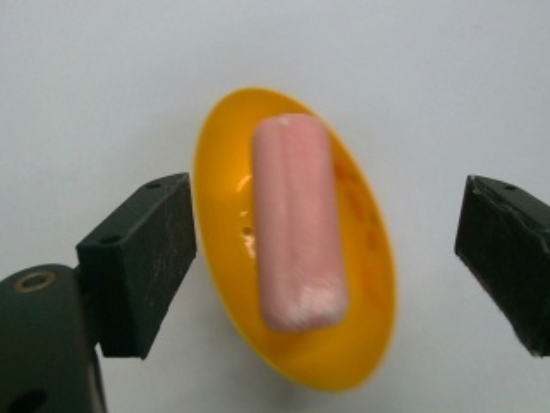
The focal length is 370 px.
[request] Which is farther out, the pink sausage or the yellow oval dish?
[reply] The yellow oval dish.
[request] How wide is the pink sausage, so I know how far to open the claw? No need to be exact.
[reply] 3 centimetres.
